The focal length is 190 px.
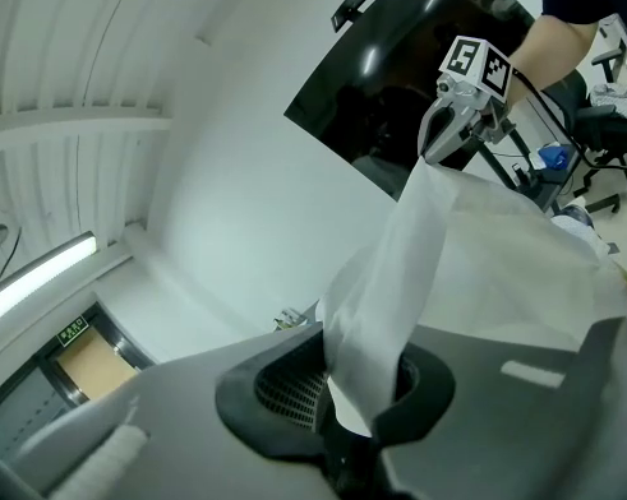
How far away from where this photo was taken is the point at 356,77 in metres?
0.511

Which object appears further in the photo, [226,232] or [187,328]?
[187,328]

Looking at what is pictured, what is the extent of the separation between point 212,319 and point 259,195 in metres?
1.434

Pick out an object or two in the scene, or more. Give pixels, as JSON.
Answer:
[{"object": "cloth", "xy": [427, 267]}]

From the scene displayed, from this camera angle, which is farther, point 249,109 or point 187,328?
point 187,328

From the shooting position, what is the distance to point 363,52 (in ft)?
1.506

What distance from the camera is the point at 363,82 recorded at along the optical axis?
0.515 m

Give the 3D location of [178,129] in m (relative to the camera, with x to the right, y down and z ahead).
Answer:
(-1.116, -0.919, 1.191)

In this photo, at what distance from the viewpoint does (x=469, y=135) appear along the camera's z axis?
7.52 inches

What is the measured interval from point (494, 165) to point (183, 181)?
7.075 feet

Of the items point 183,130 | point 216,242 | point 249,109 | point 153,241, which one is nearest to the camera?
point 249,109

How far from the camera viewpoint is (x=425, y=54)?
40.6cm

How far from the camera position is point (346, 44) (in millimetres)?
453

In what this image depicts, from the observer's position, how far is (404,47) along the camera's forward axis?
414mm

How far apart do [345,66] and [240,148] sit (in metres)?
0.913

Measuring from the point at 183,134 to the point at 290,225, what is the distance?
1.142 meters

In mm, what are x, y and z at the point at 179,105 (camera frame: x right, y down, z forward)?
(-1089, -1083, 1087)

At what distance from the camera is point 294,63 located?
32.29 inches
